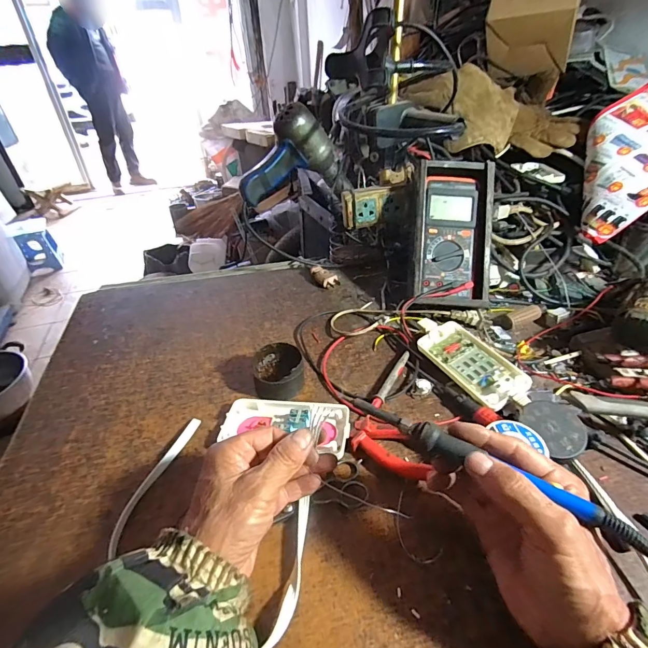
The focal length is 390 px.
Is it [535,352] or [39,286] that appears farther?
[39,286]

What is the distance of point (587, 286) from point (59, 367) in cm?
75.1

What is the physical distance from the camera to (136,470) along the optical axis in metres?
0.369

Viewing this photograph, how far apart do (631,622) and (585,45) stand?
103.9cm

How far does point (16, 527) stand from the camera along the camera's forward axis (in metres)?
0.328

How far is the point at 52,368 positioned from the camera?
48.7 centimetres

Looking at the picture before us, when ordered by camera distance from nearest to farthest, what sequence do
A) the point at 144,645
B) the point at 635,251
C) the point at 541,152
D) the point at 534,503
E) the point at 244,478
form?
1. the point at 144,645
2. the point at 534,503
3. the point at 244,478
4. the point at 635,251
5. the point at 541,152

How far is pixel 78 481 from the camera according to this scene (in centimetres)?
35.9

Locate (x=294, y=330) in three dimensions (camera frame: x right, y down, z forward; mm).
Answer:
(-42, 9, 542)

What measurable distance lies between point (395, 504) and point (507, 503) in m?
0.119

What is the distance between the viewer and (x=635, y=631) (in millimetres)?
214

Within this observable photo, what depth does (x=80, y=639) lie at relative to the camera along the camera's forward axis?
0.204m

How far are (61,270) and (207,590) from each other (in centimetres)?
267.7

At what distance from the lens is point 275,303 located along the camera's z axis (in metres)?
0.599

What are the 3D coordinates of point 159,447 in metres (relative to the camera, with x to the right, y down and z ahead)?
(-0.164, 0.124, 0.389)

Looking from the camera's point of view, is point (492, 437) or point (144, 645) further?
point (492, 437)

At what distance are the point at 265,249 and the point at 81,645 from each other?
1.923 meters

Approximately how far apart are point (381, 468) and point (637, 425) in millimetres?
276

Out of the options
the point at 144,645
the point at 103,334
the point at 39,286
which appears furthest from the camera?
the point at 39,286

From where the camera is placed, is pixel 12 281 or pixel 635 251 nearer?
pixel 635 251

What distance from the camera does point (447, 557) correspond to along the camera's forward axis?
30.8 centimetres

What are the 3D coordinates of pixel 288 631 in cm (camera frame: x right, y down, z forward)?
(-2.5, 21.5, 27.1)

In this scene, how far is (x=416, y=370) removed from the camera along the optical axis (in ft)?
1.546
